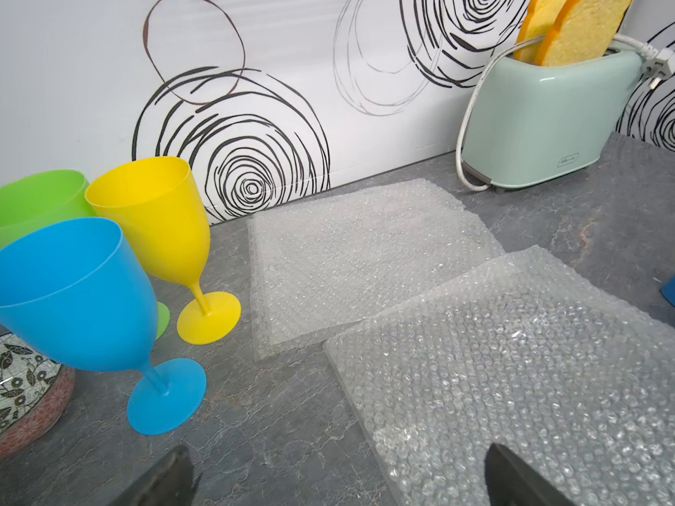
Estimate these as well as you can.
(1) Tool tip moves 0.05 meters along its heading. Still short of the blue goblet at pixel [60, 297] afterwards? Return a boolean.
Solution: True
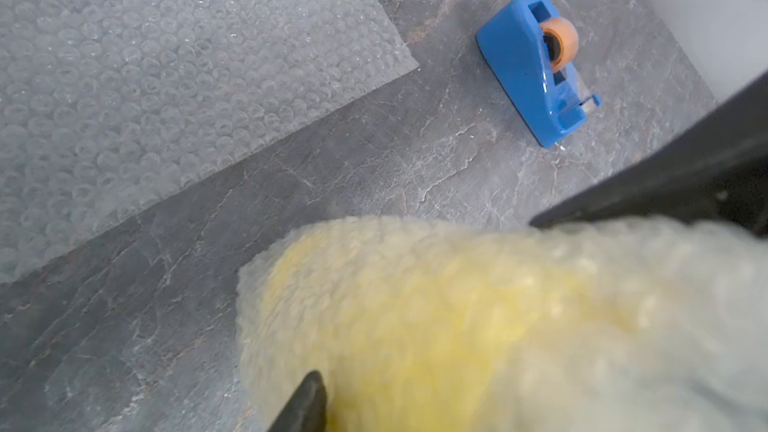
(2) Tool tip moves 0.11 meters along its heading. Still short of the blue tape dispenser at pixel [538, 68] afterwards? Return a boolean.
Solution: True
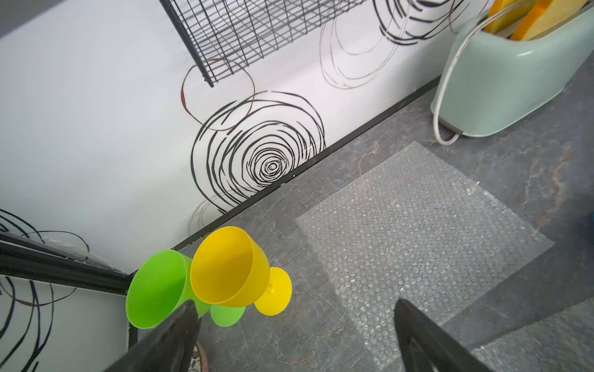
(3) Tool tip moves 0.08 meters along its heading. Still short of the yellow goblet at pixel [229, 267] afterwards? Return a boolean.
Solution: True
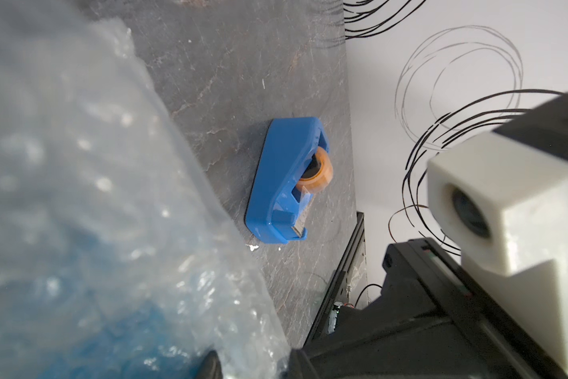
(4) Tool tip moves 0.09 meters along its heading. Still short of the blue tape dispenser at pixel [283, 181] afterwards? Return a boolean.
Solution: True
